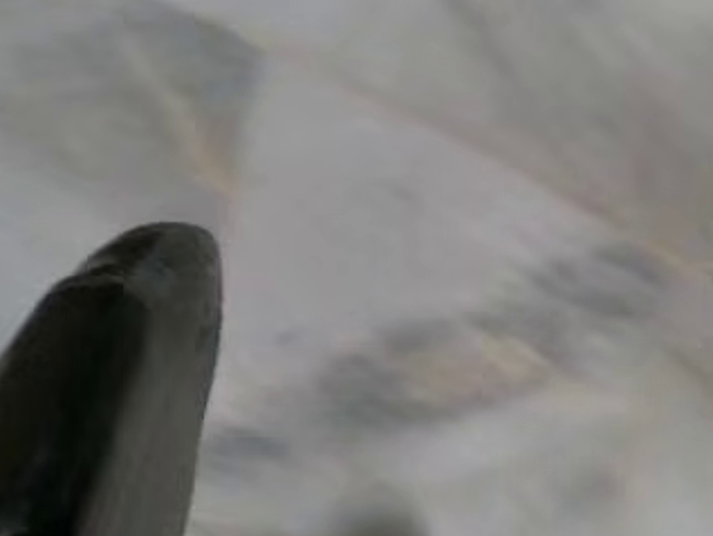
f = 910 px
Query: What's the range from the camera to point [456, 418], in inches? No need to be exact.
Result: 26 inches.
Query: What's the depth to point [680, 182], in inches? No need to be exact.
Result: 27 inches.
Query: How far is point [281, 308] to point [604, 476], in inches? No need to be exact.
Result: 10 inches.
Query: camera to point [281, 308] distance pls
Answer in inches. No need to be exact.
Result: 27 inches.
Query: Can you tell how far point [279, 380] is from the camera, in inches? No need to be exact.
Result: 27 inches.
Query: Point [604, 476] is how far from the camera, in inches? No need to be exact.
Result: 26 inches.
